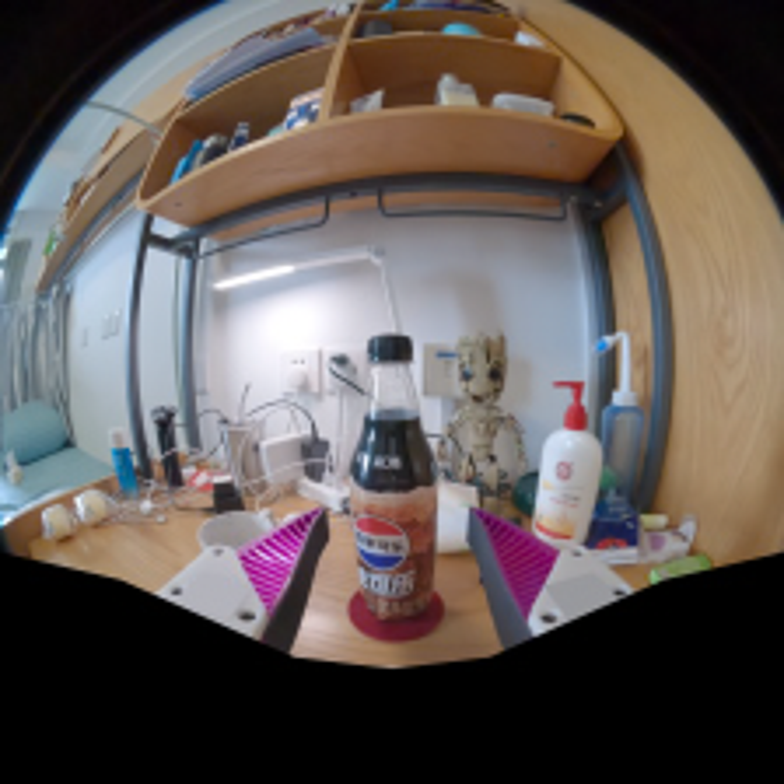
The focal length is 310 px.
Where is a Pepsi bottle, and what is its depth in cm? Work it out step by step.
Location: (393, 467)
Opposite edges: (351, 477), (435, 477)
Size in the image = 435 - 351 = 84 px
True size: about 5.3 cm
Depth = focal length * true size / size in the image = 310 * 5.3 / 84 = 19.6 cm
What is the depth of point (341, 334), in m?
0.559
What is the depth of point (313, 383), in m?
0.571
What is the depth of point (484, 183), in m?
0.374
